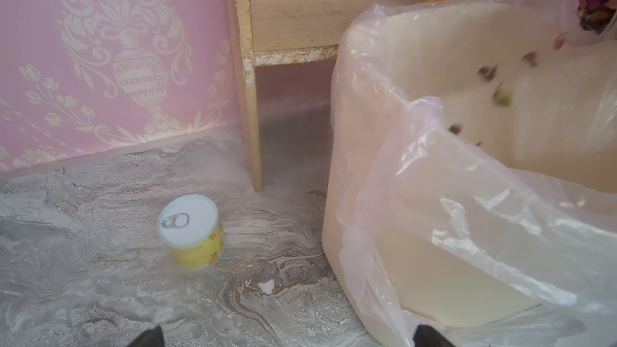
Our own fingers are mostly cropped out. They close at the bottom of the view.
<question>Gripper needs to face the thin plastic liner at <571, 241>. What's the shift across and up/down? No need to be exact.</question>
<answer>right by 4 inches and up by 1 inch</answer>
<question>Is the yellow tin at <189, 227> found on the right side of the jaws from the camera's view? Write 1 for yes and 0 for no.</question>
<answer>0</answer>
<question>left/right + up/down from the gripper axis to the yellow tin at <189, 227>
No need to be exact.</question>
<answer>left by 5 inches and down by 4 inches</answer>
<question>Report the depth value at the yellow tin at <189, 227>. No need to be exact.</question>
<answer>13 inches</answer>
